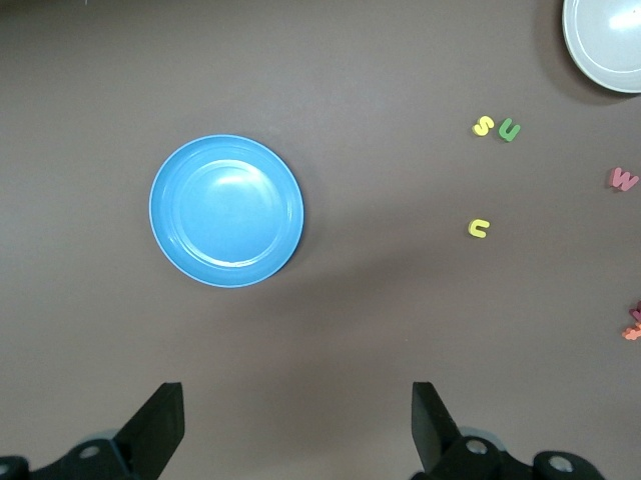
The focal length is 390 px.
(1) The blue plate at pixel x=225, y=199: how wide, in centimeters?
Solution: 19.8 centimeters
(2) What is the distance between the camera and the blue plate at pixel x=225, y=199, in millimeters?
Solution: 512 millimeters
